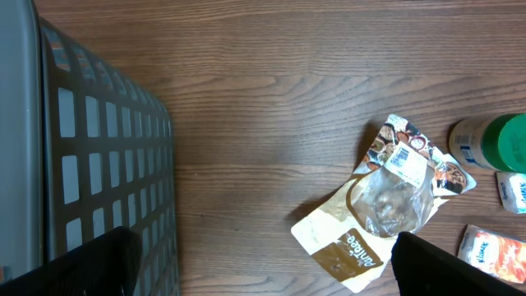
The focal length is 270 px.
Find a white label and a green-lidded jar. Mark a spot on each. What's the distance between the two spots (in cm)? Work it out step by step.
White label: pixel (406, 164), depth ≈ 32.1 cm
Green-lidded jar: pixel (488, 136), depth ≈ 29.3 cm
Difference across the image ≈ 8.4 cm
Depth difference = 32.1 − 29.3 = 2.8 cm
Distance = √(difference across the image² + depth difference²) = √(8.4² + 2.8²) = 8.9 cm
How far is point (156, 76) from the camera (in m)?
0.378
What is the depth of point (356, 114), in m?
0.369
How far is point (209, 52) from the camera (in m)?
0.374
